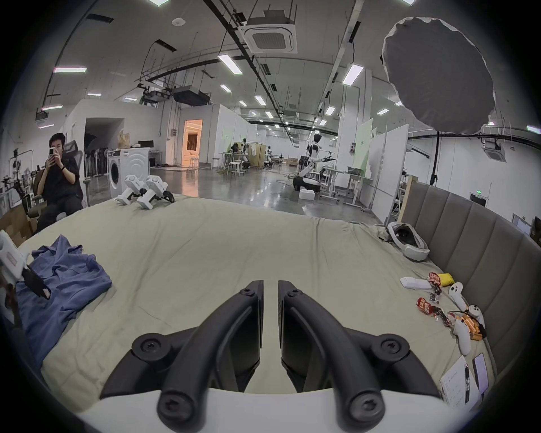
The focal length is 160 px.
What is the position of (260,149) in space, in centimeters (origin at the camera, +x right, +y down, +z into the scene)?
(-42.6, -294.1, 662.1)

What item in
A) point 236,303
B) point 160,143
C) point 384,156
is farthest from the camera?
point 160,143

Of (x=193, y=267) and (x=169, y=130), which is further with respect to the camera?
(x=169, y=130)

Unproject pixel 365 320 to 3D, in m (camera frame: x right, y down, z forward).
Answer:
(0.223, 0.243, 0.282)

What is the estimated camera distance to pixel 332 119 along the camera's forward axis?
20.003ft

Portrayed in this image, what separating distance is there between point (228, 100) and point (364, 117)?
6.086 metres

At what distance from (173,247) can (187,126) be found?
26.524 ft

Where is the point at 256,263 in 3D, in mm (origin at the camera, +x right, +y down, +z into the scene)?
(-41, 137, 462)

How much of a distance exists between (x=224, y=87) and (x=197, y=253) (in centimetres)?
816.5

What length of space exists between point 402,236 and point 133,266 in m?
1.151

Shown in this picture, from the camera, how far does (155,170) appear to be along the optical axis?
5.381 meters

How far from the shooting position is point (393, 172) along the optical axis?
2.161 meters

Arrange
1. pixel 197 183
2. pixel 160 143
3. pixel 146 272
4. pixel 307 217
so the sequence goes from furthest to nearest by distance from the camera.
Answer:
pixel 160 143, pixel 197 183, pixel 307 217, pixel 146 272

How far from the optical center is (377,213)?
268.2cm

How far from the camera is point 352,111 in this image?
4.648m

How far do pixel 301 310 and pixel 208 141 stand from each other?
768.3 cm

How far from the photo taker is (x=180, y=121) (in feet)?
19.887

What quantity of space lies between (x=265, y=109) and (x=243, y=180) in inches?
173.83

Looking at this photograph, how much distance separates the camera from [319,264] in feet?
1.606

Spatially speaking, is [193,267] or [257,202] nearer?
[193,267]

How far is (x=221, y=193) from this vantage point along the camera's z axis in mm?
3336

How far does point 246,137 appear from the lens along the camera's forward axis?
6824 mm
